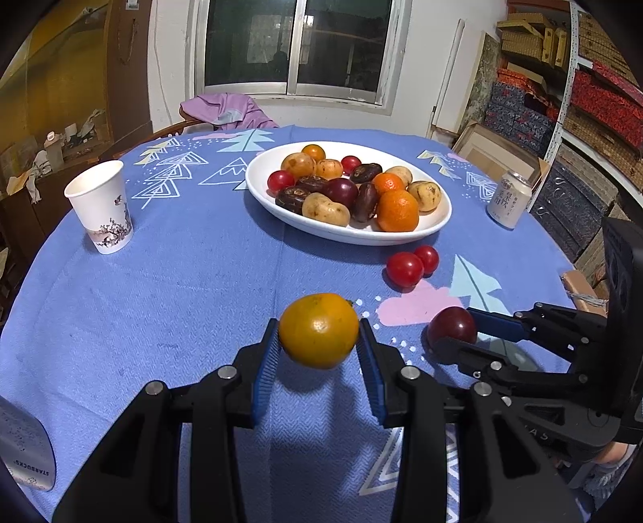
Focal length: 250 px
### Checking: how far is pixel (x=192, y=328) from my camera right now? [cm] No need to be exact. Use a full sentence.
Pixel (x=192, y=328) is at a depth of 16 cm.

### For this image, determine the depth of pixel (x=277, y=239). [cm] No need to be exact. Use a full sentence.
The camera is separated from pixel (x=277, y=239) by 24 cm.

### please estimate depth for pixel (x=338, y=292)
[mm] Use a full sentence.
Pixel (x=338, y=292) sits 201 mm from the camera.

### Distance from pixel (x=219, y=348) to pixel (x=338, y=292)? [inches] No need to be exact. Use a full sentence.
The distance from pixel (x=338, y=292) to pixel (x=219, y=348) is 4 in.

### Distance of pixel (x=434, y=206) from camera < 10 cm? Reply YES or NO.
NO

